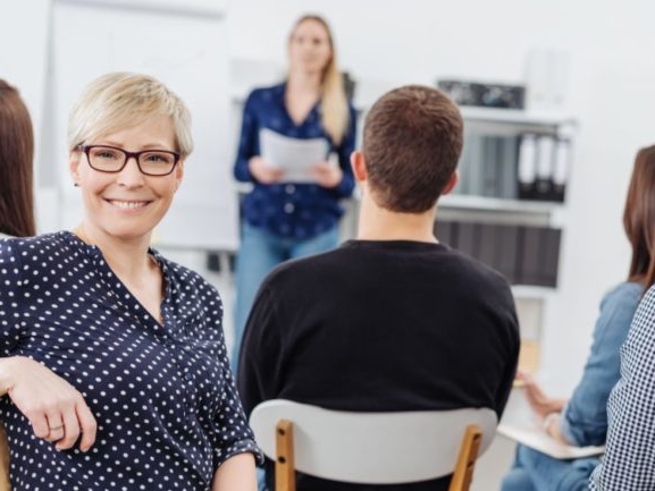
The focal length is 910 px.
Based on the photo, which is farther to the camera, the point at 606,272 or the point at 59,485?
the point at 606,272

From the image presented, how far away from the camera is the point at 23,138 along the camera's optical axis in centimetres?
192

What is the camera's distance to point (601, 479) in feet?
5.06

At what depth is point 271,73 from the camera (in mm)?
4333

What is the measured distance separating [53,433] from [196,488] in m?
0.29

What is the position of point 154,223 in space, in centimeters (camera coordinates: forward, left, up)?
(145, 27, 3)

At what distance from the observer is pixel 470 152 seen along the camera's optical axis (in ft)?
13.8

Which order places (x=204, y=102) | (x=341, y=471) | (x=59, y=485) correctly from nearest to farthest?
(x=59, y=485) → (x=341, y=471) → (x=204, y=102)

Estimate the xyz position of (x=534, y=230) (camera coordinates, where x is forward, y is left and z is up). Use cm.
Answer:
(414, -94, 7)

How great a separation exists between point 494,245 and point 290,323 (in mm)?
2492

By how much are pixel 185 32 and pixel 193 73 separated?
0.61 feet

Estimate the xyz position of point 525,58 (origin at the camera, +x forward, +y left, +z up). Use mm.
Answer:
(4487, -976, 926)

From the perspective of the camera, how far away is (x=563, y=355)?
4575 millimetres

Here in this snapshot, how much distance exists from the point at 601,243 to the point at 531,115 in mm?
761

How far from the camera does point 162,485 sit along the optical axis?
1.33 meters

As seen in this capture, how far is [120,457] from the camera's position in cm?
130

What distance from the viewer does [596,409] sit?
81.5 inches

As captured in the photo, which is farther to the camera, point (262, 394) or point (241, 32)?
point (241, 32)

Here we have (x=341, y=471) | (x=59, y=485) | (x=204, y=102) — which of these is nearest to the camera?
(x=59, y=485)

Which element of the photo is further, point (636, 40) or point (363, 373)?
point (636, 40)

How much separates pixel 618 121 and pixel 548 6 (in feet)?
2.30

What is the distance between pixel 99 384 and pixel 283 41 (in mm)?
3390

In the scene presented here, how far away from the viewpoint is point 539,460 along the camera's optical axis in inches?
87.7
